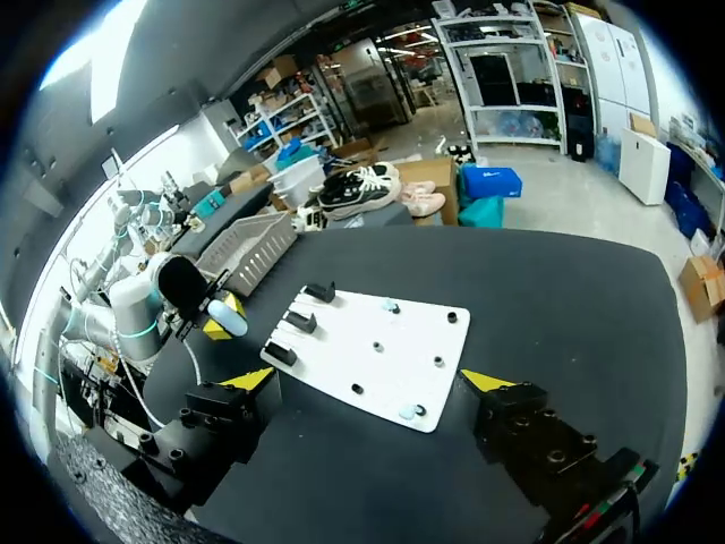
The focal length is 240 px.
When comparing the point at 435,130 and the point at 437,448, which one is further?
the point at 435,130

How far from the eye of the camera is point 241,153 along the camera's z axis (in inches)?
131.75

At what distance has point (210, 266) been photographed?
0.69 metres

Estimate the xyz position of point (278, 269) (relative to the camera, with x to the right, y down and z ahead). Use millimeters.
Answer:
(-215, -37, 547)

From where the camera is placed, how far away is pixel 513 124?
6.469 feet

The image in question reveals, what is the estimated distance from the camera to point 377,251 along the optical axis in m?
0.45

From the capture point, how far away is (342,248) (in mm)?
497

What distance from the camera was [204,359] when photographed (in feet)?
1.40

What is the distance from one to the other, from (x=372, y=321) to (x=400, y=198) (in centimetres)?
66.3

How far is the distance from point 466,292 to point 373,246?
213 mm

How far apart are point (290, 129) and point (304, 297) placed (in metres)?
4.04

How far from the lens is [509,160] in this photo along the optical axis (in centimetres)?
198.7

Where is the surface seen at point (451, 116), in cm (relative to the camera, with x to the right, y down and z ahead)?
(162.2, -325.9, 357.8)

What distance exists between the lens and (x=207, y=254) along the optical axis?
0.68 metres

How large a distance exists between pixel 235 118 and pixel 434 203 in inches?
209.67

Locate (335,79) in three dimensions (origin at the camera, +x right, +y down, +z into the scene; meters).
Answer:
(-0.466, -3.019, 2.543)

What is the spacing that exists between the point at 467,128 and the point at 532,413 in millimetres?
3590

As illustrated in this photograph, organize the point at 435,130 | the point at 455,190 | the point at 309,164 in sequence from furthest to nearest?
the point at 435,130, the point at 309,164, the point at 455,190

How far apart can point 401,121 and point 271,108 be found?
250.7 centimetres

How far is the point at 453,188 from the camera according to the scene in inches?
43.34

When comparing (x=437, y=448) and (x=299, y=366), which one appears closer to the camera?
(x=437, y=448)

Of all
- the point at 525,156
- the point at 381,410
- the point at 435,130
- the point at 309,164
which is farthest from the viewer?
the point at 435,130

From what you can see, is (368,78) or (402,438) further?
(368,78)
